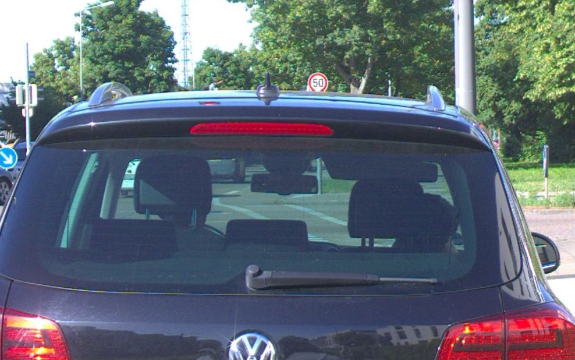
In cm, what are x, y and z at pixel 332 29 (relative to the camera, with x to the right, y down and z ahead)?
(156, -519, 6923)

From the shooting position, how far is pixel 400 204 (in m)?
4.93

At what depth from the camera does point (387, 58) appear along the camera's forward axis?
68.8 meters

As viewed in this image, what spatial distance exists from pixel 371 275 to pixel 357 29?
207ft

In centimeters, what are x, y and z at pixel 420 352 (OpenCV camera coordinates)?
(31, 40, 466)

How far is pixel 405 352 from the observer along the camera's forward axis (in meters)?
4.67

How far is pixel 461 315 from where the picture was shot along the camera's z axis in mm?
4796

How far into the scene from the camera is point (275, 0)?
2656 inches

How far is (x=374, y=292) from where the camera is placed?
4.71 metres

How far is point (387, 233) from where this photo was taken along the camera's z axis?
15.8ft

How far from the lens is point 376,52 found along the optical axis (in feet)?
257

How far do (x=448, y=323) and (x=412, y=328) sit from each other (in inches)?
5.1

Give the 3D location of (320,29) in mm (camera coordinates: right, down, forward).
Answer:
(1118, -5123, 68308)

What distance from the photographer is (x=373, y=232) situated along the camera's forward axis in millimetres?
4757
